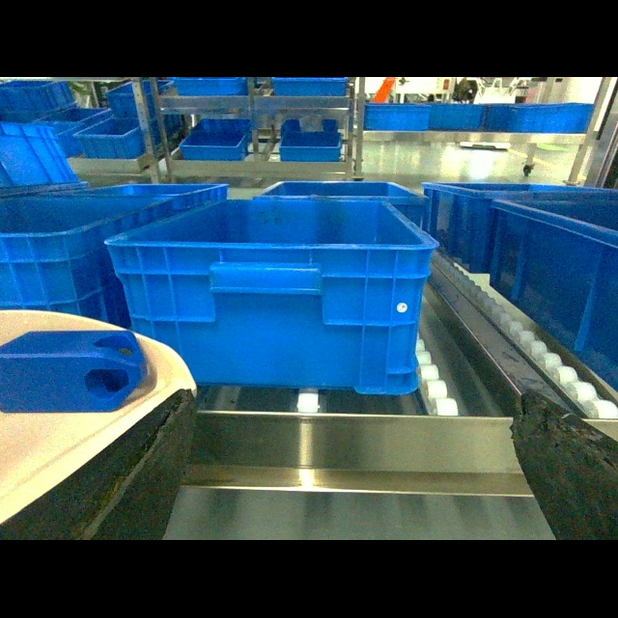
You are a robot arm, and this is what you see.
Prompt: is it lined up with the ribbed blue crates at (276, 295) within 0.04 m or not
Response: no

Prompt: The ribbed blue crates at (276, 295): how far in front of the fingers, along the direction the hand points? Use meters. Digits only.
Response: 0.26

